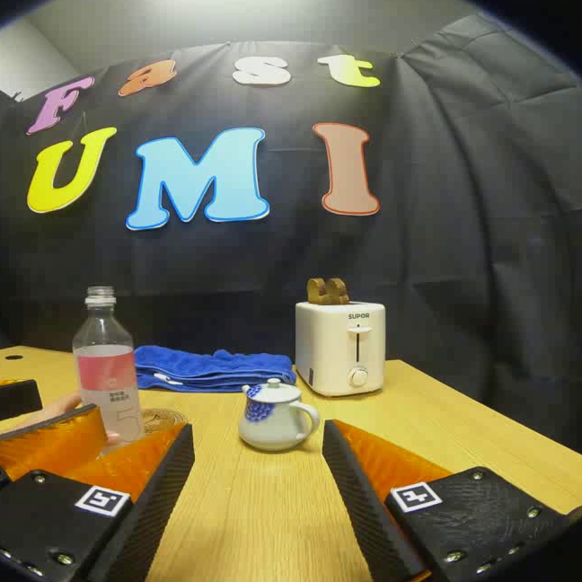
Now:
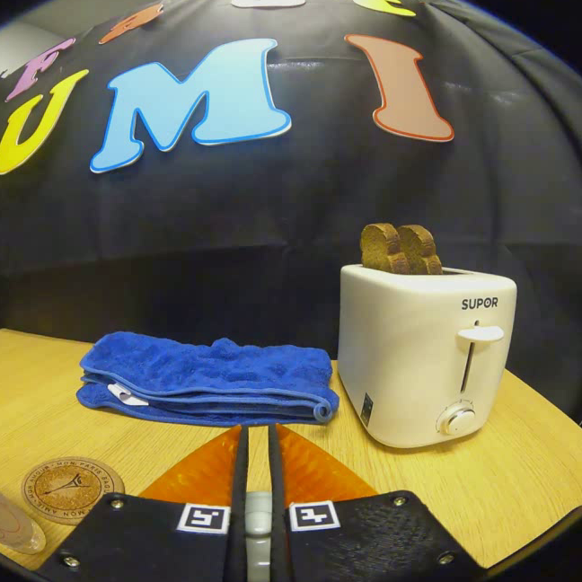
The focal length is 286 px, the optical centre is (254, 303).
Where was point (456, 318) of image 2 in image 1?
[347, 323]
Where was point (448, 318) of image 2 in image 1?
[343, 323]
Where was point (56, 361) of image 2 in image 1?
hidden
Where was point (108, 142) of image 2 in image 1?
[140, 205]
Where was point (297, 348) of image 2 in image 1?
[269, 354]
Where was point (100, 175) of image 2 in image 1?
[134, 231]
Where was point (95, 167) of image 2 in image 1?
[131, 225]
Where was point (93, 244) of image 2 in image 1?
[127, 282]
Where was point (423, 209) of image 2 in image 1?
[353, 264]
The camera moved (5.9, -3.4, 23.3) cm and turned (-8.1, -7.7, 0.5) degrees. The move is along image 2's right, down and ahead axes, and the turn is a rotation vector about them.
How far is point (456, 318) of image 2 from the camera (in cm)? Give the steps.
Match in image 1: (347, 323)
Lens distortion: too large to triangulate
Depth ≈ 15.6 cm
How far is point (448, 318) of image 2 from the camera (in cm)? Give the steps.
Match in image 1: (343, 323)
Lens distortion: too large to triangulate
Depth ≈ 15.8 cm
